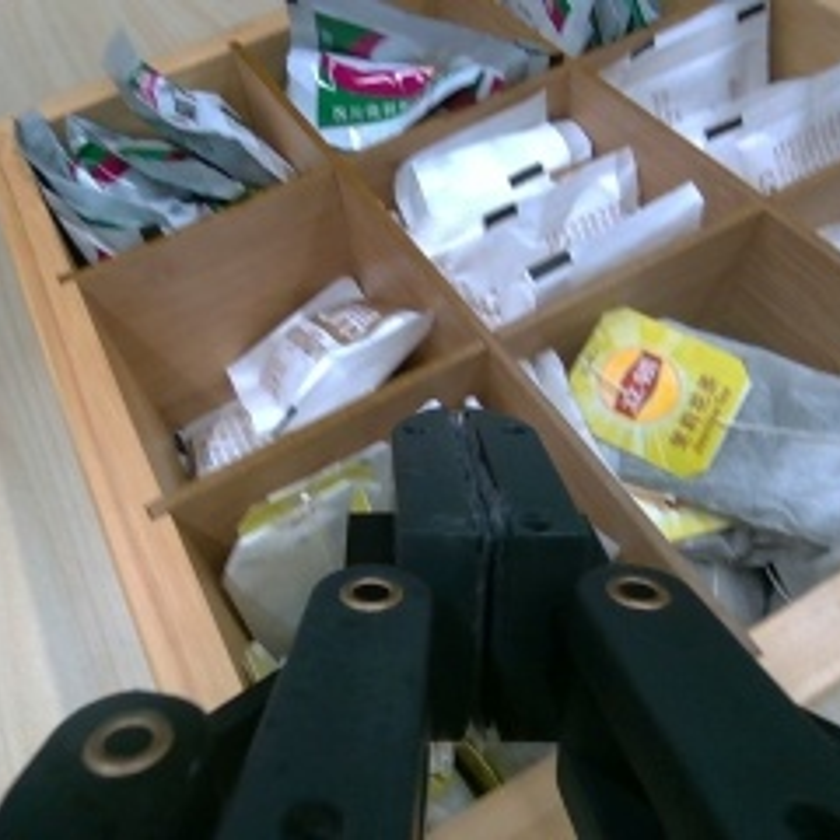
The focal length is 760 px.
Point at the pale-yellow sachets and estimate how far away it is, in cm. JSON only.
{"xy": [299, 533], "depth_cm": 14.1}
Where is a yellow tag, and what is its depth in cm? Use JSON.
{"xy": [701, 411], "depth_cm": 15.0}
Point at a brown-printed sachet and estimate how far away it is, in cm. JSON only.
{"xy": [327, 358], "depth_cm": 16.9}
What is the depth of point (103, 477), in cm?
14.2
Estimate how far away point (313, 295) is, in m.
0.211
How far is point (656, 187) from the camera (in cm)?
18.8
